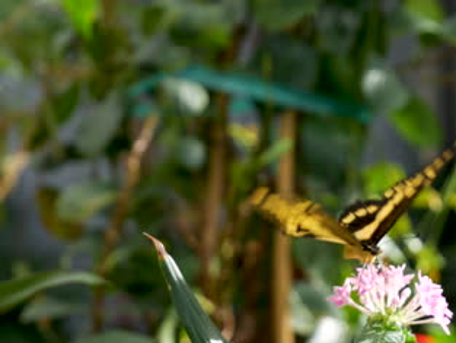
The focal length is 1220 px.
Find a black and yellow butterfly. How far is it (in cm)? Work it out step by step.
Pixel: (353, 218)
Edge pixels: (278, 225), (453, 156)
Apparent span = sqrt((453 - 278)^2 + (225 - 156)^2) = 188 px
Actual span: about 9.4 cm
Depth = focal length * actual span / apparent span = 1220 * 9.4 / 188 = 61.0 cm
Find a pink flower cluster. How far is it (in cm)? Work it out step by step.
Pixel: (394, 297)
Edge pixels: (335, 286), (450, 311)
Apparent span = sqrt((450 - 335)^2 + (311 - 286)^2) = 118 px
Actual span: about 5.4 cm
Depth = focal length * actual span / apparent span = 1220 * 5.4 / 118 = 55.8 cm
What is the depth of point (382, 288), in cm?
55.4
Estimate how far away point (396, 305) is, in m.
0.562
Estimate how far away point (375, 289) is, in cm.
55.3
